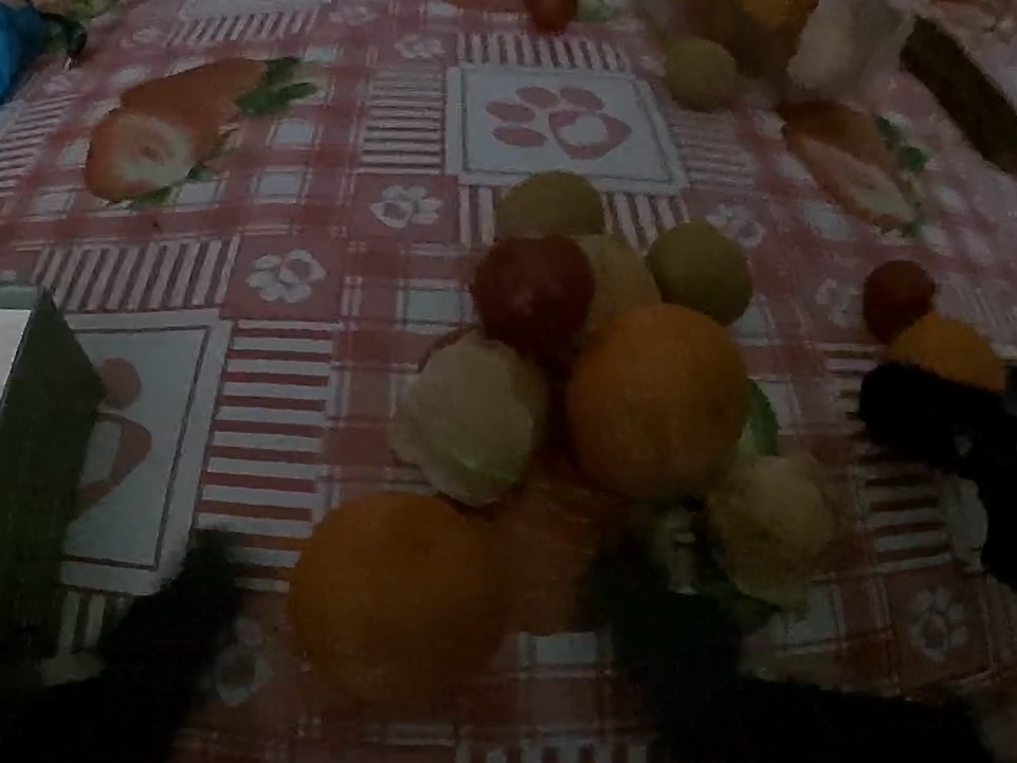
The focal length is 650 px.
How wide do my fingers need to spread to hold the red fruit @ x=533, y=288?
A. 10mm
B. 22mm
B
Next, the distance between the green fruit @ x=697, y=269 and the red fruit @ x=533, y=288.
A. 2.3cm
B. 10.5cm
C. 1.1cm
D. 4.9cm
D
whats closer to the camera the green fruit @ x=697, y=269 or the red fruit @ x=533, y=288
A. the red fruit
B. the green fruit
A
